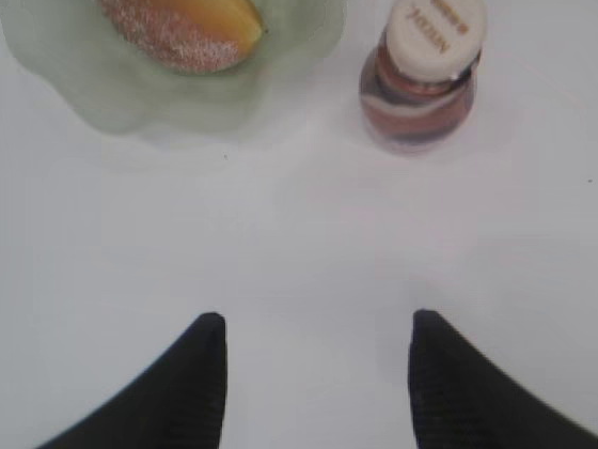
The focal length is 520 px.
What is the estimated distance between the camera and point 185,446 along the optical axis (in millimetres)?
89

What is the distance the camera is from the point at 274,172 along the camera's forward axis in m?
0.343

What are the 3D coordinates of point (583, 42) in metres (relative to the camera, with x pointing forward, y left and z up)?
(0.310, -0.169, 0.108)

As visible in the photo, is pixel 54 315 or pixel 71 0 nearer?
pixel 71 0

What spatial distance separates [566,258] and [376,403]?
146 millimetres

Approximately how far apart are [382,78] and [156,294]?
0.220 meters

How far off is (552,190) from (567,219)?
0.019 meters

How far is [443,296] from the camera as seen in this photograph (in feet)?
1.070

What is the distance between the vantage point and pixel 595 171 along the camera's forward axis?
310 mm

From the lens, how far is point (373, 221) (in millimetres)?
332

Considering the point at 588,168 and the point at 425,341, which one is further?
the point at 588,168

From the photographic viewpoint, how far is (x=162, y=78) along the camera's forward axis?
35.1 cm

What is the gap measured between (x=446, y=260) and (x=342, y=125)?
10.7cm

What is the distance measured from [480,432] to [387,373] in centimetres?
26.7

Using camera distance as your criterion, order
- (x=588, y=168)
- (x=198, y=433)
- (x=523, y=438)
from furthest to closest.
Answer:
(x=588, y=168)
(x=198, y=433)
(x=523, y=438)

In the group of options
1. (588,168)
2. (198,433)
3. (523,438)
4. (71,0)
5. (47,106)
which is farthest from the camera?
(47,106)

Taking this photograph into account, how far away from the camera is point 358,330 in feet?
1.100

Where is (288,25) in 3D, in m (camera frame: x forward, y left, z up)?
(0.337, 0.007, 0.129)

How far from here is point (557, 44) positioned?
1.024 ft

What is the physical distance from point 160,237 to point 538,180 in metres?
0.243

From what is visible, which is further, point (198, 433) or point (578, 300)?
point (578, 300)

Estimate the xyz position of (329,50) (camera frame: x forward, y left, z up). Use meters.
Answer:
(0.334, -0.020, 0.111)

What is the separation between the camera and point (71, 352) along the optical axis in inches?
14.51
